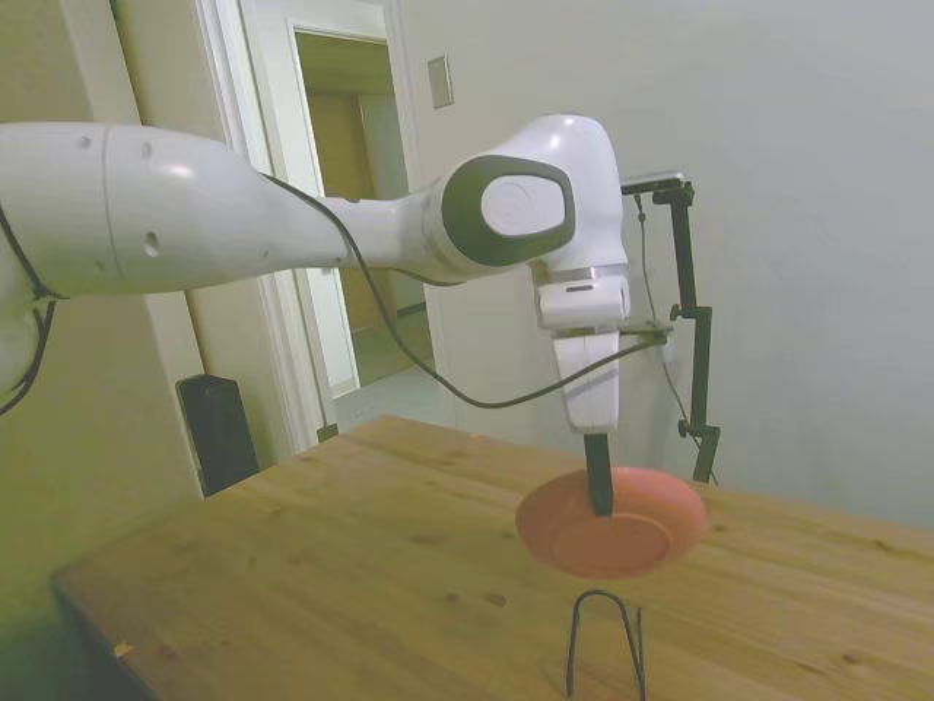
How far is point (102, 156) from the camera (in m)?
0.337
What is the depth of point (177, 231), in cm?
35.2
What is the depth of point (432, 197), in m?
0.455
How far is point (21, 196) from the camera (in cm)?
32.1
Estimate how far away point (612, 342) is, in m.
0.429
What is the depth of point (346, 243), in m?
0.507
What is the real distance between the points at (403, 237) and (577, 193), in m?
0.162
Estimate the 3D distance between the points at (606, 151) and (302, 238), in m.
0.263
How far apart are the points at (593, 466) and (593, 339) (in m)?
0.144
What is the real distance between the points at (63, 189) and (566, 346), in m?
0.337
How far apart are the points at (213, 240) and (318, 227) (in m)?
0.135
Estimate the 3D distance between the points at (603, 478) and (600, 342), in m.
0.154
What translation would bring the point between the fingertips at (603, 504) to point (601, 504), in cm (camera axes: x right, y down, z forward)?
-0.3, -0.2, -0.8
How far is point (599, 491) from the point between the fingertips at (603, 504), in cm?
2.0
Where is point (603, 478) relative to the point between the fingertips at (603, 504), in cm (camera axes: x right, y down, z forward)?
-0.4, -2.8, -1.6
